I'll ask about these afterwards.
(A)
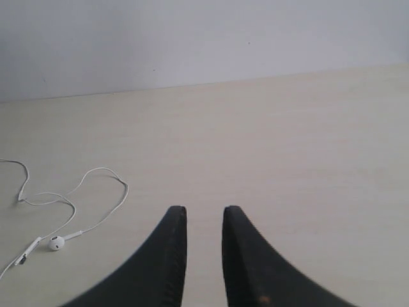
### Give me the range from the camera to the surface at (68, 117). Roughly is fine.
0.62 m.

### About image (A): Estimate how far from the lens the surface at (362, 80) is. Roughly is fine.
0.63 m.

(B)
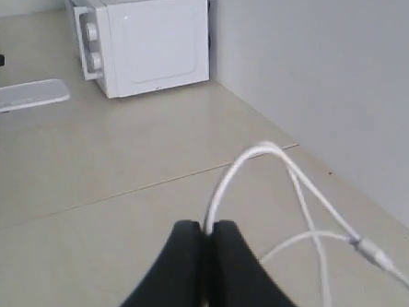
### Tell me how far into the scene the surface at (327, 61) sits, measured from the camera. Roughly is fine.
0.84 m.

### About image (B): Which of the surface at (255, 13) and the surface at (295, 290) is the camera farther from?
The surface at (255, 13).

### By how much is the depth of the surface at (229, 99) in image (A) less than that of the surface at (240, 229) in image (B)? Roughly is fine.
0.15 m.

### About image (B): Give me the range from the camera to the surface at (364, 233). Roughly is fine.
0.76 m.

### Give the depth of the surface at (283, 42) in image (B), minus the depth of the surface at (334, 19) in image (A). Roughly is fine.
0.33 m.

